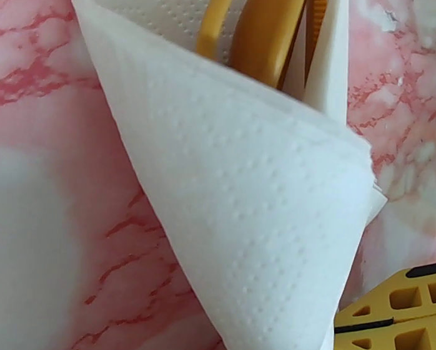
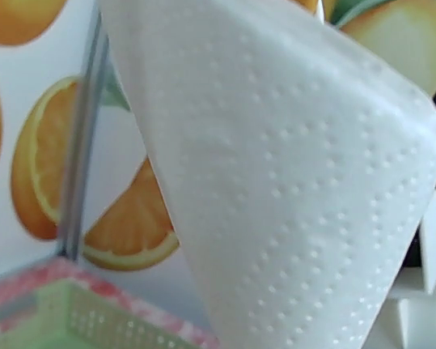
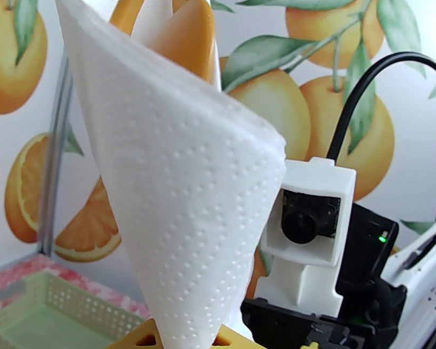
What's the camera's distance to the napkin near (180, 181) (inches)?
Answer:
2.0 in
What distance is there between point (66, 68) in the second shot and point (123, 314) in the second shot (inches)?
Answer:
16.0 in
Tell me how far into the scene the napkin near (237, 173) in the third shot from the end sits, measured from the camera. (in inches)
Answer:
2.0 in
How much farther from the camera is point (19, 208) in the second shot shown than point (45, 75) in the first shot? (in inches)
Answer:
31.1 in
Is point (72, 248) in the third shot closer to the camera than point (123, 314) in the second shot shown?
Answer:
nope
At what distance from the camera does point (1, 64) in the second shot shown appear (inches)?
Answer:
28.4 in
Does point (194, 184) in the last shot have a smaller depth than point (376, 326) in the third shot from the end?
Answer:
yep
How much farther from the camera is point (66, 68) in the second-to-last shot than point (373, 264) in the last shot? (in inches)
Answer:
24.1 in
